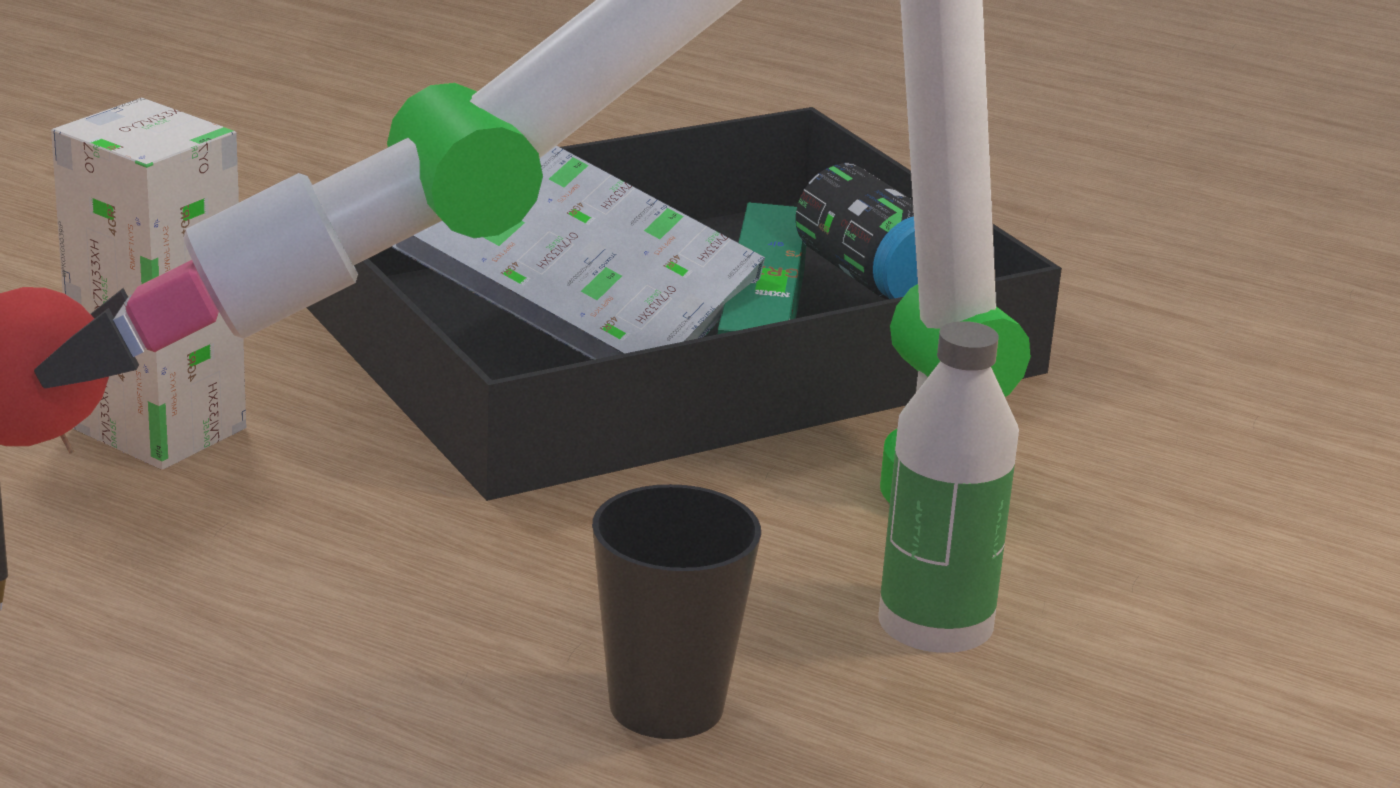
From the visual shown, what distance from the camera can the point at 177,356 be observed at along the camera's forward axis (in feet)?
4.704

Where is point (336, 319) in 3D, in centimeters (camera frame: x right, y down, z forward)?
(-23.2, -4.8, 160.7)

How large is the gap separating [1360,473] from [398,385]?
588 mm

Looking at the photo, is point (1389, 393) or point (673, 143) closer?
point (1389, 393)

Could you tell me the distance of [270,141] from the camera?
6.242ft

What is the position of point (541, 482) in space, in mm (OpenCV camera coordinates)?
(-92, 51, 1458)

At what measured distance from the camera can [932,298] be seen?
139.7cm

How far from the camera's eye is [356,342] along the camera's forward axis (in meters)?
1.582

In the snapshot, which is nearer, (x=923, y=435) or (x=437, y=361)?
(x=923, y=435)

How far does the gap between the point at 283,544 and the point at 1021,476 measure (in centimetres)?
43.8

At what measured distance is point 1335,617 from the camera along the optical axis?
4.532 ft

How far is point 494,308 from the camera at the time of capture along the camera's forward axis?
5.449 feet

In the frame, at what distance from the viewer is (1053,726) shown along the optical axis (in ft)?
4.180

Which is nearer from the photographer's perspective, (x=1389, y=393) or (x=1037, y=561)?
(x=1037, y=561)

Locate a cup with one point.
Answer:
(672, 608)

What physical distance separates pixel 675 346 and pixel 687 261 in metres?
0.131

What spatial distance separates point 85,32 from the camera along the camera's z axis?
6.857ft

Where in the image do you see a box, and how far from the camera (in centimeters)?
[134,239], 139.4 centimeters

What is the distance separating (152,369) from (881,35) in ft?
3.099
